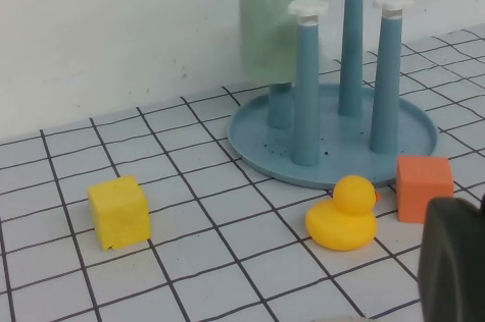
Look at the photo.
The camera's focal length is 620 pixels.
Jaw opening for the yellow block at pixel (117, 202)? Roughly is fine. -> Approximately 4 centimetres.
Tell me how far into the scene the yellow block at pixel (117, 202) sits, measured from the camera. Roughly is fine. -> Approximately 42 centimetres.
